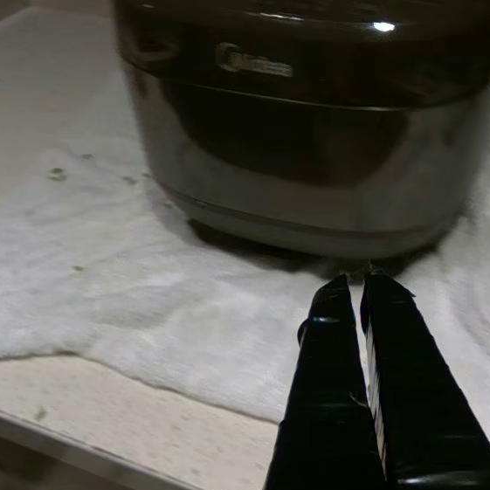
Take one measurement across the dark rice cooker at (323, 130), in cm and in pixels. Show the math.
Real size ≈ 22.0 cm
Edges: (139, 130), (474, 130)
Size in the image = 474 - 139 = 335 px
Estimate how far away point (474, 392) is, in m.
0.35
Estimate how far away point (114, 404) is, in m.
0.37
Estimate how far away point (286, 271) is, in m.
0.42
